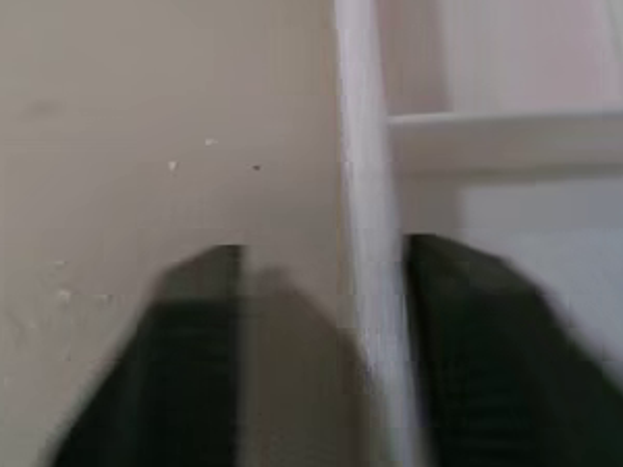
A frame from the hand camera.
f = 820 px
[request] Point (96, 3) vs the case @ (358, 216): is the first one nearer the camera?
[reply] no
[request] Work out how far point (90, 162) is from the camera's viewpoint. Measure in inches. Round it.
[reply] approx. 4 in
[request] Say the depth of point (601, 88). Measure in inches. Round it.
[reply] approx. 4 in
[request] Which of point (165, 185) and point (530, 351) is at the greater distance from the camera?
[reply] point (165, 185)
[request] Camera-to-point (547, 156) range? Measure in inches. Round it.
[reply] approx. 4 in
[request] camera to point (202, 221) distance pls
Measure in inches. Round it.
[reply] approx. 4 in
